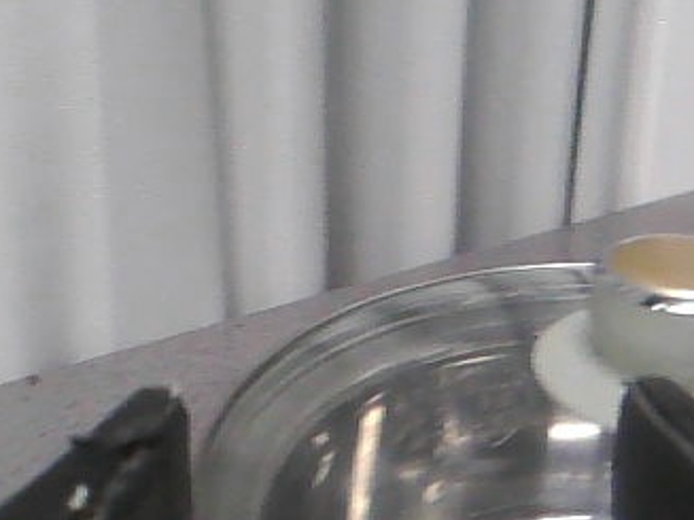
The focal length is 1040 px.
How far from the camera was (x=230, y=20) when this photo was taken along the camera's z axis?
2.058ft

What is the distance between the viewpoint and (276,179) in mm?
666

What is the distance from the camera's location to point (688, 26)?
81.8 cm

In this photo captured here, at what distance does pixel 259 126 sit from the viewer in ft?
2.139

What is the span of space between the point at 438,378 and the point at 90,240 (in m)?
0.298

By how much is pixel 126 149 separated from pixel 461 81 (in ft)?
0.812

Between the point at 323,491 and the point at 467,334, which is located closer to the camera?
the point at 323,491

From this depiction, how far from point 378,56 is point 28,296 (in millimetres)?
277

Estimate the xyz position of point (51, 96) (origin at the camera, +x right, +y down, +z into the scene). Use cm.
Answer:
(-15.6, -8.7, 56.3)

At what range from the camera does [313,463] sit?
32.9 centimetres

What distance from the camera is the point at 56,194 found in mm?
587

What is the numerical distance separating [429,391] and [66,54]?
29.8 centimetres

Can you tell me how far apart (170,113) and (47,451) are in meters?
0.198

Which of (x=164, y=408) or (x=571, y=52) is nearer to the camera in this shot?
(x=164, y=408)

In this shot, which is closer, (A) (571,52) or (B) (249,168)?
(B) (249,168)

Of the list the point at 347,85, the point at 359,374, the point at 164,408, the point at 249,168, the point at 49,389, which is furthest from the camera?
the point at 347,85

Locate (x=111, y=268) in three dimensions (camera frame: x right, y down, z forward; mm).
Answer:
(-136, 5, 616)

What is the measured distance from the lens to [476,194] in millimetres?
809

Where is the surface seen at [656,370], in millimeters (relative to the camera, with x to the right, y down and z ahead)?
(71, 25, 238)

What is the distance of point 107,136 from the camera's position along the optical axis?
582 mm

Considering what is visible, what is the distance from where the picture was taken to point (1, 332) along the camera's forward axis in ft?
1.984

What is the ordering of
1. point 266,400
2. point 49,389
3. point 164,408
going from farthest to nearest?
point 49,389
point 266,400
point 164,408

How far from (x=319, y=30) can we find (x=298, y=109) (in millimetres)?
51
